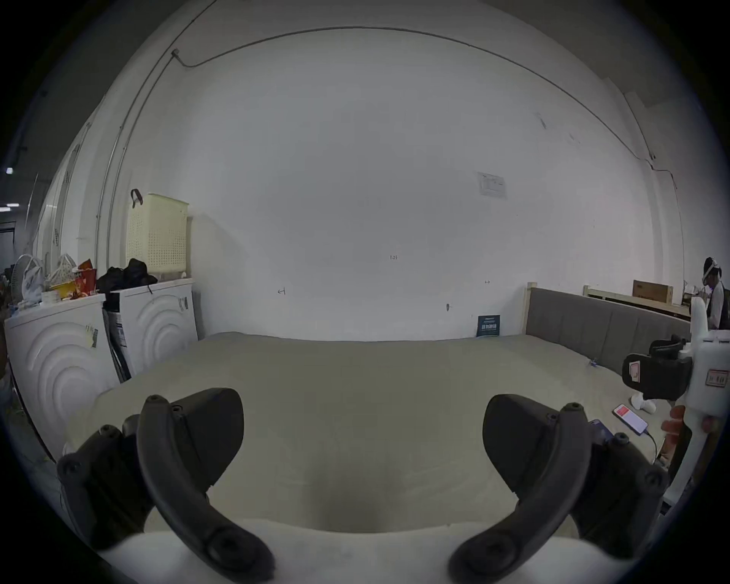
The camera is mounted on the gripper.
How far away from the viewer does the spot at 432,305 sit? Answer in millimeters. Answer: 1220 mm
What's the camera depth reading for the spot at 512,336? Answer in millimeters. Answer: 1136 mm
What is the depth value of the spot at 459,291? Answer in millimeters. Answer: 1217 mm
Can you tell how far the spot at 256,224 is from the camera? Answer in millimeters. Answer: 1129 mm
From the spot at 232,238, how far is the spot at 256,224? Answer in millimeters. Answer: 184 mm
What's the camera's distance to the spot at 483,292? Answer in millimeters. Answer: 1222 mm
